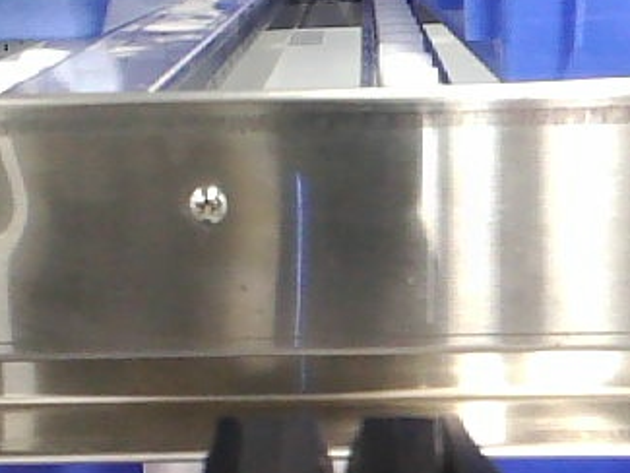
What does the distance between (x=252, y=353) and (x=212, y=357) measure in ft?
0.04

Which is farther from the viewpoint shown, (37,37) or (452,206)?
(37,37)

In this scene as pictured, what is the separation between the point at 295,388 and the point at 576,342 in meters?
0.07

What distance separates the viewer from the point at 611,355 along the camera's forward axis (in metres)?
0.25

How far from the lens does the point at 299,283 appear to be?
24.3 cm

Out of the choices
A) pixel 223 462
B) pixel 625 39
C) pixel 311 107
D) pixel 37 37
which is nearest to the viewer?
pixel 223 462

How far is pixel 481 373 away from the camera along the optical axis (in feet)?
0.82

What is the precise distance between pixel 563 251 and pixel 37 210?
0.429 ft

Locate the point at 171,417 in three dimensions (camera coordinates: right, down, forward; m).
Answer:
(-0.039, 0.049, 0.260)

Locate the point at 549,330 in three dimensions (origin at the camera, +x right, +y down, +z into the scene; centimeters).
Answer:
(6.0, 2.4, 24.5)

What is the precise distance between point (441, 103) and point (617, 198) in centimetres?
5.0

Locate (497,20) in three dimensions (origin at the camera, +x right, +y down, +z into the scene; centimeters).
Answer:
(6.9, -8.1, 35.8)

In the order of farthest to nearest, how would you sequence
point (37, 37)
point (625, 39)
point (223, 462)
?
point (37, 37) → point (625, 39) → point (223, 462)

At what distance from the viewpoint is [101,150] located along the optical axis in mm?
233

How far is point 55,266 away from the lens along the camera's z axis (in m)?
0.24

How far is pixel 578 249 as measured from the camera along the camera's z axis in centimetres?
23.8

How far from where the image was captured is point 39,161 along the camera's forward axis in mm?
234

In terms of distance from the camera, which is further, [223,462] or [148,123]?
[148,123]

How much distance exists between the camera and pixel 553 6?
34.7cm

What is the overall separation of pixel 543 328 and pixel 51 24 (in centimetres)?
32.0

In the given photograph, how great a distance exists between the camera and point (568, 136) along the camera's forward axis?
9.01 inches

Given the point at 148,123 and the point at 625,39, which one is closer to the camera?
the point at 148,123

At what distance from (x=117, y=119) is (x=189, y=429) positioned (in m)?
0.09
